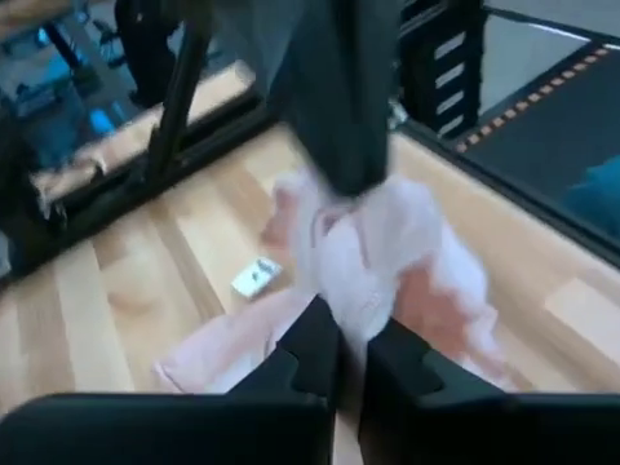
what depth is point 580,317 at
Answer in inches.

10.3 inches

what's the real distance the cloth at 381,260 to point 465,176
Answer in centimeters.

28.8 centimeters

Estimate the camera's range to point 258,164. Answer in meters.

0.443 meters

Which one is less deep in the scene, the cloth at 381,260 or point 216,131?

the cloth at 381,260

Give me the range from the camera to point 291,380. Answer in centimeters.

6.0 centimeters

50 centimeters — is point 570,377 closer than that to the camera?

yes

